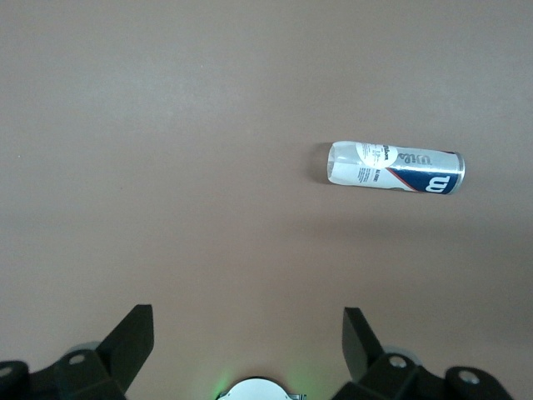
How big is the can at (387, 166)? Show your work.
True size ≈ 22.2 cm
Edge pixels: (328, 161), (463, 174)
Size in the image = sqrt((463 - 328)^2 + (174 - 161)^2) = 136 px
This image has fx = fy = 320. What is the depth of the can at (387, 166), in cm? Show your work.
Distance = focal length * true size / size in the image = 320 * 22.2 / 136 = 52.2 cm
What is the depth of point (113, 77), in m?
0.569
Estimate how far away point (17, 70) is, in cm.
56.8
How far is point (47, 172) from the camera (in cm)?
60.9
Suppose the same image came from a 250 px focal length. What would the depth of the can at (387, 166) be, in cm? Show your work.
Distance = focal length * true size / size in the image = 250 * 22.2 / 136 = 40.8 cm
